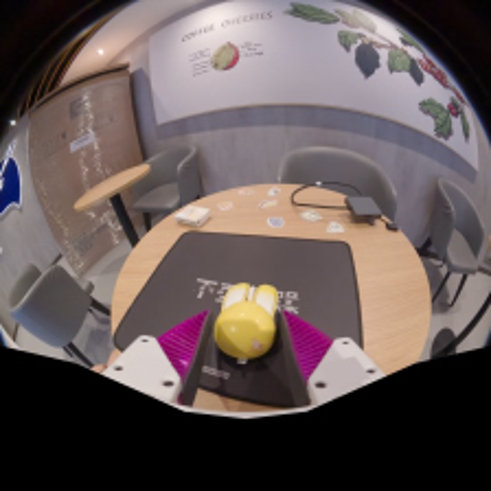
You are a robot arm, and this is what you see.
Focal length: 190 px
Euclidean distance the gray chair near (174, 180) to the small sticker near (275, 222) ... 1.70 m
